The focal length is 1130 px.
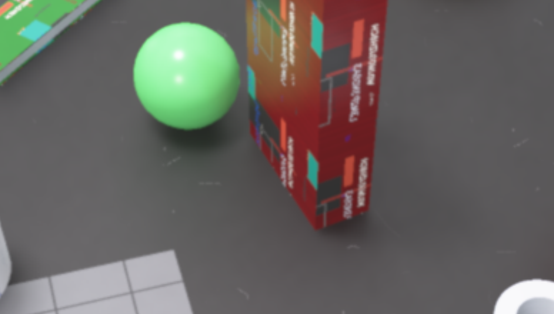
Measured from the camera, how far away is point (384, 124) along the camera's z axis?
0.76 metres

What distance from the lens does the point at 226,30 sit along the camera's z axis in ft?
2.70

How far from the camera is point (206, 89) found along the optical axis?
711 mm

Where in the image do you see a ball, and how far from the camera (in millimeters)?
[186, 76], 707 millimeters

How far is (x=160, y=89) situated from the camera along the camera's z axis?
0.71m

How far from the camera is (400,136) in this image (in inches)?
29.53

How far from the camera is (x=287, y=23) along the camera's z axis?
62.1 centimetres

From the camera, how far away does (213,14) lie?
83.5cm

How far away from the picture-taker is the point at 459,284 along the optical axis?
2.179 ft

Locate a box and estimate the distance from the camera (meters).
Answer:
(313, 47), 0.598 meters
